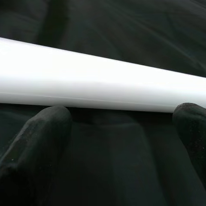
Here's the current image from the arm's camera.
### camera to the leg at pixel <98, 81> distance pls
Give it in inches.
5.1

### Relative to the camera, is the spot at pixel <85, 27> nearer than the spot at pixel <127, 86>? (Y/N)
N.

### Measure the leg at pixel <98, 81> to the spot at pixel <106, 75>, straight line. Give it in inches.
0.3

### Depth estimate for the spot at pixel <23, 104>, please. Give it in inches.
5.1

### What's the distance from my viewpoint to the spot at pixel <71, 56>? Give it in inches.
5.3

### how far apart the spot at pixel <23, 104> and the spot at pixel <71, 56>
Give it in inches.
2.0

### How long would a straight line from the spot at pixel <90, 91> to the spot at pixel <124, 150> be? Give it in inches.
2.2

